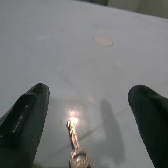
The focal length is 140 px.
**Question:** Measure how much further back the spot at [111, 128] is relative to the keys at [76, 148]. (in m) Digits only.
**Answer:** 0.023

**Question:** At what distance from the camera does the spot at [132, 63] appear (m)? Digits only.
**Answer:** 0.263

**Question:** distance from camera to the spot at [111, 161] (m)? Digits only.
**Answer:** 0.125

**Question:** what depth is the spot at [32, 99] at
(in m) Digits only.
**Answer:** 0.072

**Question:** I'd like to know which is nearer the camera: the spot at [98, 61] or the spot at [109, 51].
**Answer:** spot at [98, 61]

